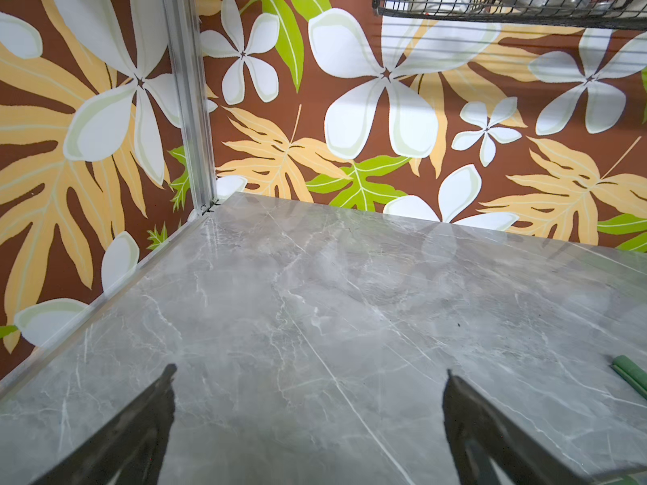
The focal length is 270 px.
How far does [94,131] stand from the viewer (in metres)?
0.30

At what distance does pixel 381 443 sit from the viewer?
20.9cm

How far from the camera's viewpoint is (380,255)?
411mm

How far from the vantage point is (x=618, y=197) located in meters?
0.46

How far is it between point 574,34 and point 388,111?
9.52 inches

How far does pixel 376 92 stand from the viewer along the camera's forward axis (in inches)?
17.17

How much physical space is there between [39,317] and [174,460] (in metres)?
0.23

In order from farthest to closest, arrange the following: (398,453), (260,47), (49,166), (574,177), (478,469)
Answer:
(574,177) > (260,47) > (49,166) > (398,453) > (478,469)

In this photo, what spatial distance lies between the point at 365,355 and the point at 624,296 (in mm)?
380

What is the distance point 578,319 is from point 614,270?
0.569 feet

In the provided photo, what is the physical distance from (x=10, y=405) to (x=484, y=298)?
475 millimetres

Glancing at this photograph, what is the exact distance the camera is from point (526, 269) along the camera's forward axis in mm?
417

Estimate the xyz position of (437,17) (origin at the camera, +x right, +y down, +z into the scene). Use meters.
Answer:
(0.122, -0.227, 0.300)

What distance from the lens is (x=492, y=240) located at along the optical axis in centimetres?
47.8

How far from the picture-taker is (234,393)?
226 mm

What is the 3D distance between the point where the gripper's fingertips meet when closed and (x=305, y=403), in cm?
15.2

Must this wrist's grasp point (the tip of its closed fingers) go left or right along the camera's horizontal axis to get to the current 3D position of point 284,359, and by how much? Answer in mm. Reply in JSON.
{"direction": "left", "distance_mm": 31}

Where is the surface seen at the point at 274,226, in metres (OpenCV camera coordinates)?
(-0.084, -0.026, 0.453)

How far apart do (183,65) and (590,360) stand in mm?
639

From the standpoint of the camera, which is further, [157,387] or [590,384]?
[590,384]

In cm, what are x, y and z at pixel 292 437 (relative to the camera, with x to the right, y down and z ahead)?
(-2.4, 13.7, 20.5)

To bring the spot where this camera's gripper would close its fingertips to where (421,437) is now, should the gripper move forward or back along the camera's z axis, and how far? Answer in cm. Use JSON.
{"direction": "forward", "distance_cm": 12.1}

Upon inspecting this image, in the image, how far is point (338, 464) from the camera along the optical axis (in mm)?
195

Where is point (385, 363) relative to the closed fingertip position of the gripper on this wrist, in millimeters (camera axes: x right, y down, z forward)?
(65, 58, 171)

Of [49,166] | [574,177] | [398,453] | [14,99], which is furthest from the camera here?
[574,177]

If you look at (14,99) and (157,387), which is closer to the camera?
(157,387)

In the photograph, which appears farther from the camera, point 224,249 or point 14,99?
point 224,249
